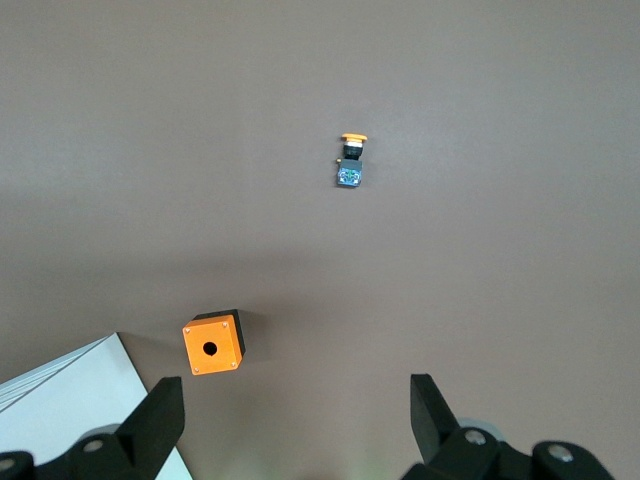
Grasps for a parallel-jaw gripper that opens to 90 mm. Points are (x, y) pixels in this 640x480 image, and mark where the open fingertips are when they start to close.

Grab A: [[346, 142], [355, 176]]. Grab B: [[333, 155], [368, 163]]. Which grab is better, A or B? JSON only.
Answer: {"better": "B", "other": "too_narrow"}

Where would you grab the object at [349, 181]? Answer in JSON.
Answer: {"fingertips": [[333, 158], [366, 162]]}

